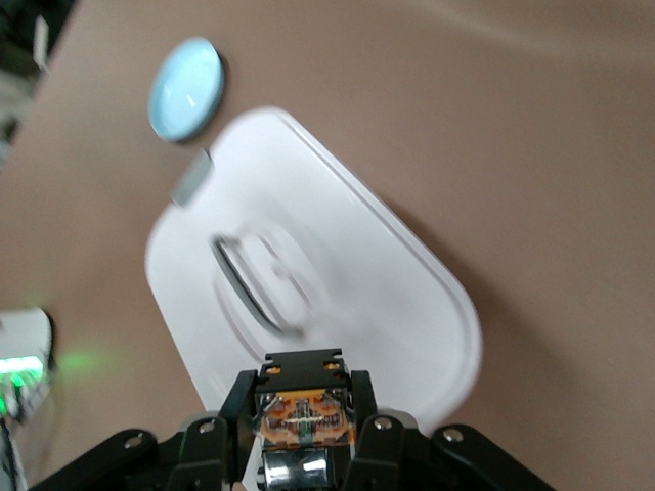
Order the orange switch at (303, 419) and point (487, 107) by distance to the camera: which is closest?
The orange switch at (303, 419).
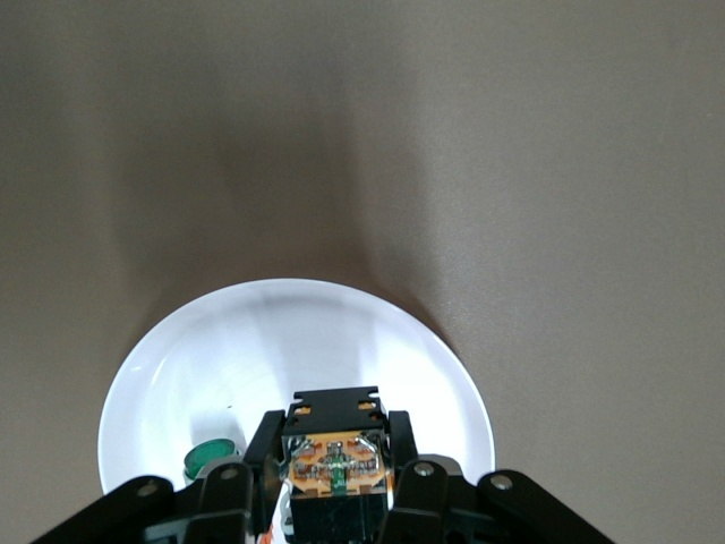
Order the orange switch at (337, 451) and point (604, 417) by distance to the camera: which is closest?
The orange switch at (337, 451).
